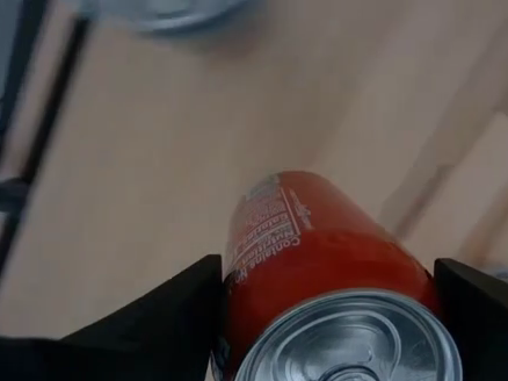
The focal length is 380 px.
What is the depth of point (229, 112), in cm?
21.5
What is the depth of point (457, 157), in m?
0.28
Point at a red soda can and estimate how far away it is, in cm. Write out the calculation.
Pixel: (336, 338)
Edges: (226, 295), (435, 295)
Span in pixels = 435 - 226 = 209 px
True span ≈ 4.8 cm
Depth = focal length × true span / span in pixels = 380 × 4.8 / 209 = 8.7 cm
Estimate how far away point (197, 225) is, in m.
0.24
